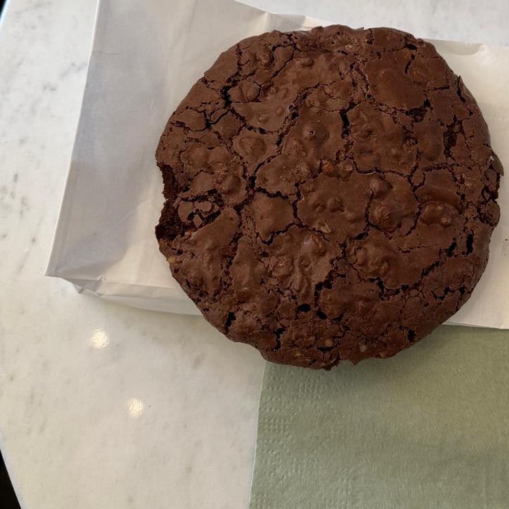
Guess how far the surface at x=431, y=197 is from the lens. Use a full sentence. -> Measured from the camera, the surface at x=431, y=197 is 30.6 cm away.
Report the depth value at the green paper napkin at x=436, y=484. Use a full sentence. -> The distance between the lens and the green paper napkin at x=436, y=484 is 31.7 cm.
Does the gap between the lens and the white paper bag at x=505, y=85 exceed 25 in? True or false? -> false
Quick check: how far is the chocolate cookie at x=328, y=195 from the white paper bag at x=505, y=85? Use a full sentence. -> The actual distance between the chocolate cookie at x=328, y=195 and the white paper bag at x=505, y=85 is close to 8.7 cm.
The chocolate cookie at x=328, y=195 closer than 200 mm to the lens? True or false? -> false
